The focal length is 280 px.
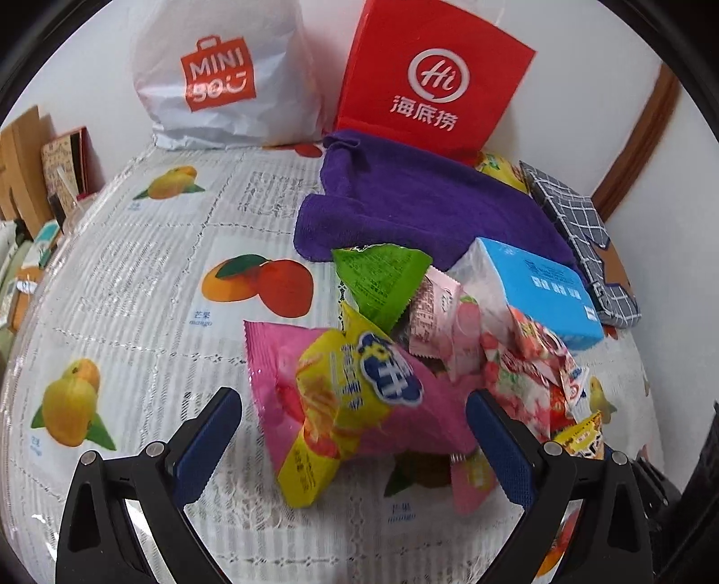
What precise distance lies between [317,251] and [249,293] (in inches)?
2.44

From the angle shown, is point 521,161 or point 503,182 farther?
point 521,161

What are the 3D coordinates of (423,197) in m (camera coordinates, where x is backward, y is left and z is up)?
(-0.314, -0.084, 0.142)

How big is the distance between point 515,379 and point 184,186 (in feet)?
1.079

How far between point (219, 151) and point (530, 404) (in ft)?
1.324

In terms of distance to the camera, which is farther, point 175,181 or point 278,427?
point 175,181

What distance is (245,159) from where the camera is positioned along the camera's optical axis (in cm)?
27.8

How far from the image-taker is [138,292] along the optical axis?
15.9 cm

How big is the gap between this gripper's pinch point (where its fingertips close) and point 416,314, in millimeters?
73

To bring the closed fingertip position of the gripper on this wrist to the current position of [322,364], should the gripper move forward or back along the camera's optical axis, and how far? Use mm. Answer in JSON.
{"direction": "back", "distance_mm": 20}

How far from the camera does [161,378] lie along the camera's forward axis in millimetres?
135

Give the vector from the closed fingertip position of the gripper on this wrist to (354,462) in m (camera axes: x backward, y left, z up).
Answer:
(-0.008, 0.000, -0.049)

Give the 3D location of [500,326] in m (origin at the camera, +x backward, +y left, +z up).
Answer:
(-0.165, -0.097, -0.009)

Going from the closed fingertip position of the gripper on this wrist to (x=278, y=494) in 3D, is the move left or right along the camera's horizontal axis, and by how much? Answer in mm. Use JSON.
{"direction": "left", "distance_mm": 40}

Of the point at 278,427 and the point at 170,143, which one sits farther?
the point at 170,143

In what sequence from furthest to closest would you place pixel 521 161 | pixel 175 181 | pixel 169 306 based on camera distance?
pixel 521 161 → pixel 175 181 → pixel 169 306

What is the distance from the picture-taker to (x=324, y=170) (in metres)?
0.236

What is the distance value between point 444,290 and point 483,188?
26.9 centimetres

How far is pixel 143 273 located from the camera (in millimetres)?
168

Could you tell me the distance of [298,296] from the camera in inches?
7.61

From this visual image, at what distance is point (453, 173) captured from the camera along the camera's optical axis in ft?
1.159

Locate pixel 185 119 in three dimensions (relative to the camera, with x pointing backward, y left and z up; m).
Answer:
(-0.233, 0.211, 0.241)

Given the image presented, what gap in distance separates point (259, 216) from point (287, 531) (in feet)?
0.786

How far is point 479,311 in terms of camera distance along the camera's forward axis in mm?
152

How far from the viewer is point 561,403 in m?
0.161

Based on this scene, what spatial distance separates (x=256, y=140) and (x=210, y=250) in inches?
7.98

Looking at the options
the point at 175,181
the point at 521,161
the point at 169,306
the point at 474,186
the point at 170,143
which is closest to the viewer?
the point at 169,306
